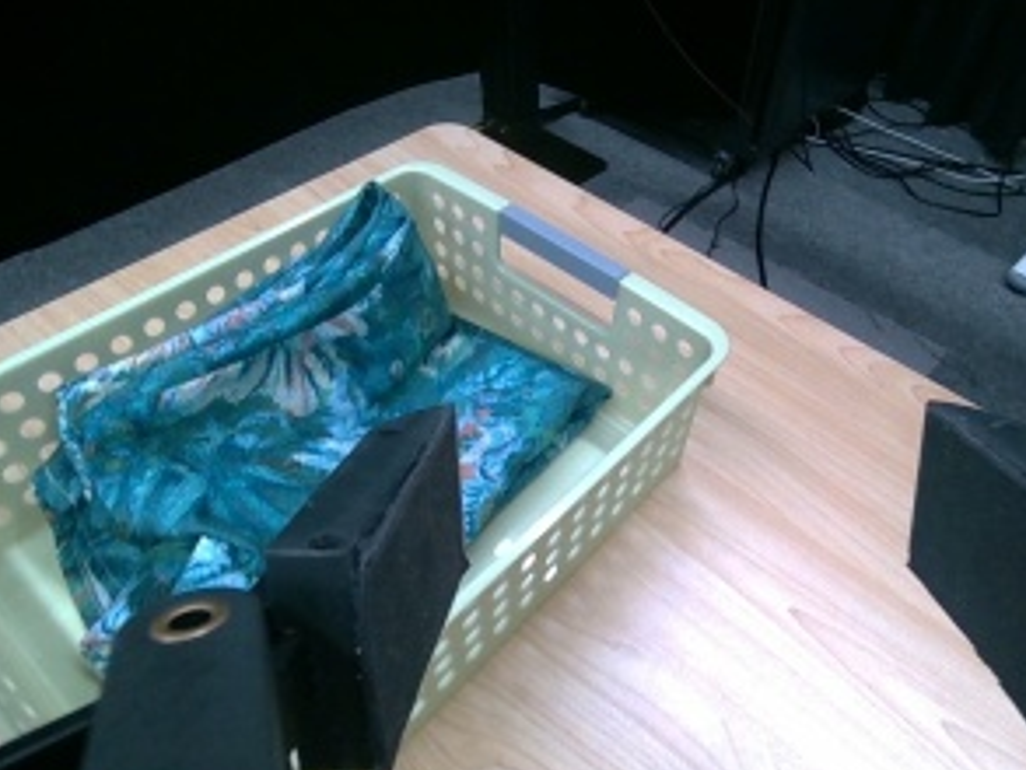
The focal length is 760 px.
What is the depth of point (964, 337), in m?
1.447
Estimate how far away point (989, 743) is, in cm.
31.2
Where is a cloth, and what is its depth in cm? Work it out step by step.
Location: (215, 425)
Opposite edges: (72, 591), (475, 325)
Size in pixels = √((475 - 72)² + (591 - 325)²) = 483 px
True size ≈ 22.3 cm
Depth = focal length × true size / size in pixels = 760 × 22.3 / 483 = 35.1 cm
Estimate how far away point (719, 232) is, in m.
1.603
